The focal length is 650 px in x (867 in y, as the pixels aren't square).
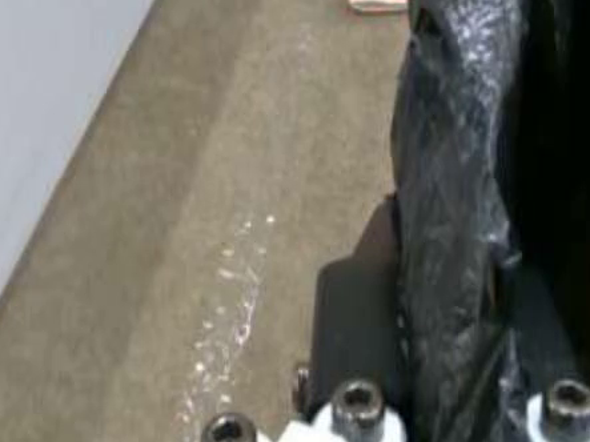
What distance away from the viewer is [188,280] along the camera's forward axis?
27.82 inches

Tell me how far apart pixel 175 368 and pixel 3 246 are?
20.1cm

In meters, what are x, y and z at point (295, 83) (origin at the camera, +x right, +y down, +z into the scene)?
(0.003, -0.133, 0.858)

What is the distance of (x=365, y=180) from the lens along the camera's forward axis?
0.761 metres

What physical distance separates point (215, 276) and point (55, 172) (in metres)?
0.210

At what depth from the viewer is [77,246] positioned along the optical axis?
744mm

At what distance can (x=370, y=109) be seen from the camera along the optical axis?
82.0 cm

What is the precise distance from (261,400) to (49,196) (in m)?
0.315

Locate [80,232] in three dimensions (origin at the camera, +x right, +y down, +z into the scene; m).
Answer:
(-0.234, 0.010, 0.755)

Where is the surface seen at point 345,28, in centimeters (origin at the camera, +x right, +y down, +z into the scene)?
(7.3, -19.8, 90.9)

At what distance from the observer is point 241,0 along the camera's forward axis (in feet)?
3.142

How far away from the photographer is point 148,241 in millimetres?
740

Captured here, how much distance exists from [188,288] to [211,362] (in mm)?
77

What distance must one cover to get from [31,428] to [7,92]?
0.247m

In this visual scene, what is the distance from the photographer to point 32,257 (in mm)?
741

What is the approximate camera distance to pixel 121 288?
2.329ft

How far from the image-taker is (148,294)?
27.66 inches
